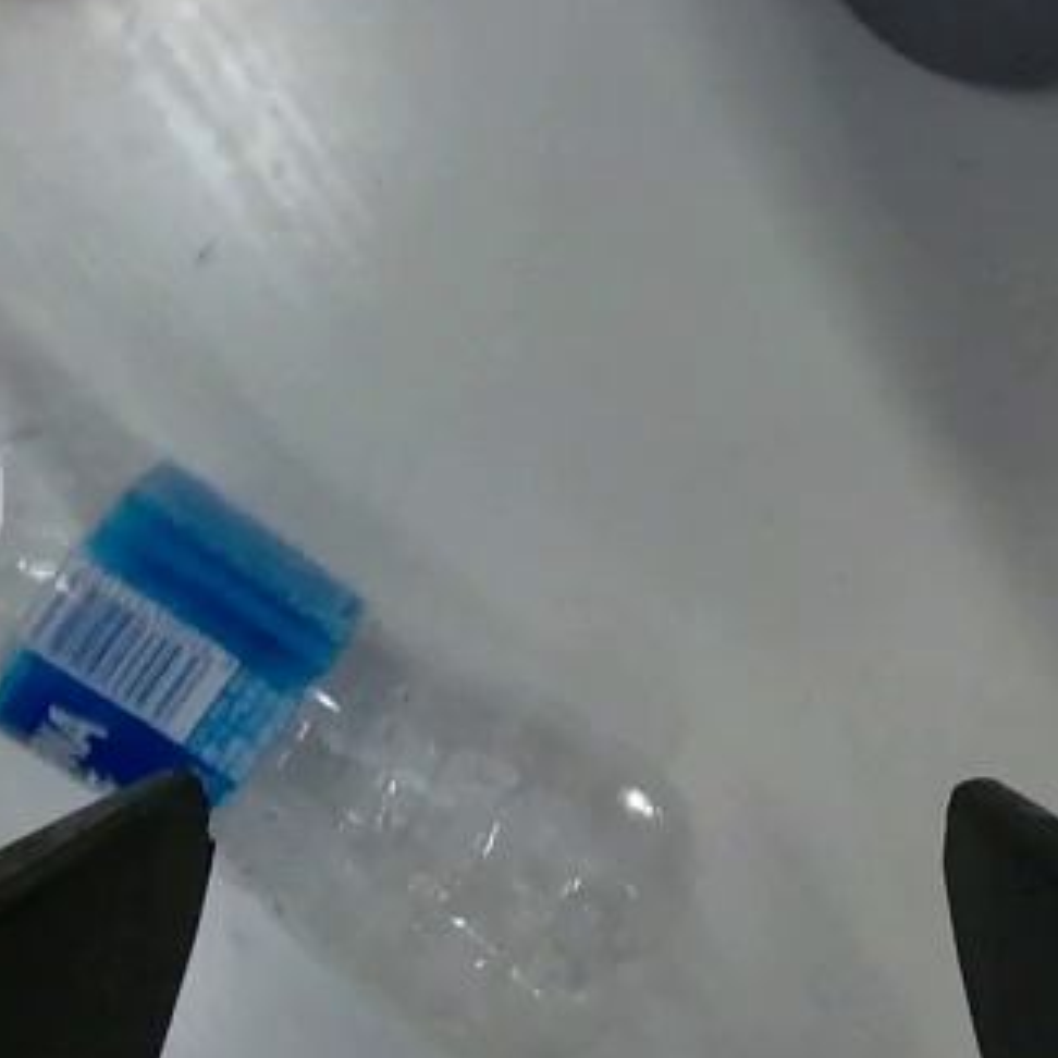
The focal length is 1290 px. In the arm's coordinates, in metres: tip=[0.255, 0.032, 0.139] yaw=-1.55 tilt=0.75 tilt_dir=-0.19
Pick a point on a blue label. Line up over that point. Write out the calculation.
Blue label: pixel (174, 648)
Going straight down, the gripper lands at: (483, 647)
Error right in the image ≈ -0.054 m
Error up in the image ≈ 0.009 m
Image right, in the arm's axes = (cos(yaw), sin(yaw)) = (cos(-1.55), sin(-1.55)) = (0.021, -1.000)
Image up, in the arm's axes = (-sin(yaw), cos(yaw)) = (1.000, 0.021)
Move = error right * image right + error up * image up = -0.054 * (0.021, -1.000) + 0.009 * (1.000, 0.021) = (0.008, 0.054) m
New position = tip + move = (0.255, 0.032) + (0.008, 0.054) = (0.263, 0.086) m
Distance to move = sqrt(0.008^2 + 0.054^2) = 0.055 m
Already lined up (within 0.02 m)? 0.055 >= 0.02, so no
